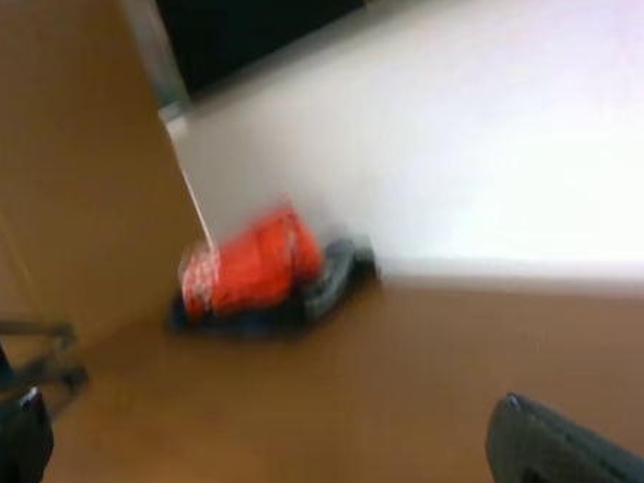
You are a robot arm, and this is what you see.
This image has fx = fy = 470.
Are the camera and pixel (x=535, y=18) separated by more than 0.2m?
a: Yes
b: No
a
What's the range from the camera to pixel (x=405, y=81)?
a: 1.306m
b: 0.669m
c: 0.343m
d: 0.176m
b
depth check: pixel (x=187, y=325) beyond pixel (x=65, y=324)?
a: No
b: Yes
a
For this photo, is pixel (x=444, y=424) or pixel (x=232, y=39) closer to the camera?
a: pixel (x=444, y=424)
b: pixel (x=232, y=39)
a
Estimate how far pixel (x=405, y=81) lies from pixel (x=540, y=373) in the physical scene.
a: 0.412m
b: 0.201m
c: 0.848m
a
